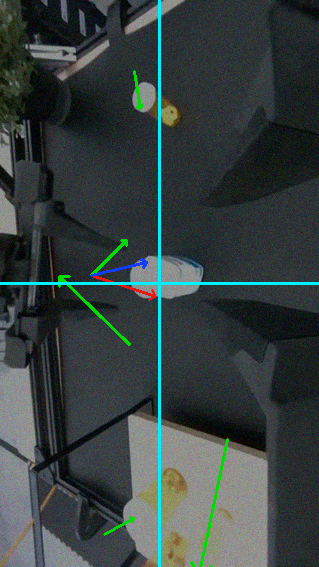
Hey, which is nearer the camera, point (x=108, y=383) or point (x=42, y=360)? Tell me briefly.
Point (x=108, y=383), it seems.
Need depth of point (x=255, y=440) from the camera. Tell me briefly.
It's about 33.1 cm away.
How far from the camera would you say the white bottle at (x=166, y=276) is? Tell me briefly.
29.9 cm or so.
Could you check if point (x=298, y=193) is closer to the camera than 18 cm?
No.
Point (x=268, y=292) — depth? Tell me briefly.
It's 30.8 cm away.
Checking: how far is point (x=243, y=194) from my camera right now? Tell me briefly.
Looks like 9.2 cm.
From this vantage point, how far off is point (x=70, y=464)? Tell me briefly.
About 54.1 cm.
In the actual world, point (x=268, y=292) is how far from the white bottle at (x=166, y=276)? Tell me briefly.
I get 11.2 cm.
